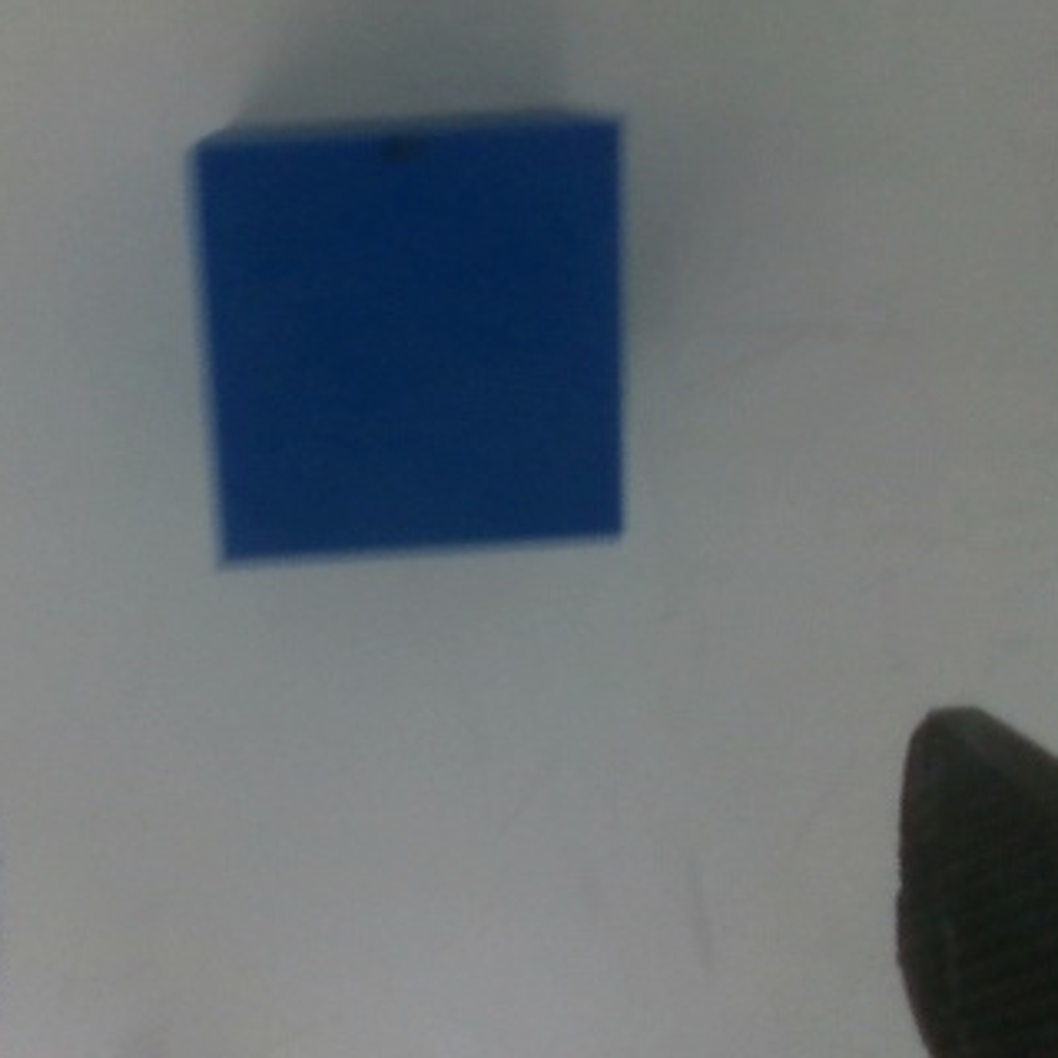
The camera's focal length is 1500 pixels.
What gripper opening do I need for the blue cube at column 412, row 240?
1.9 inches.

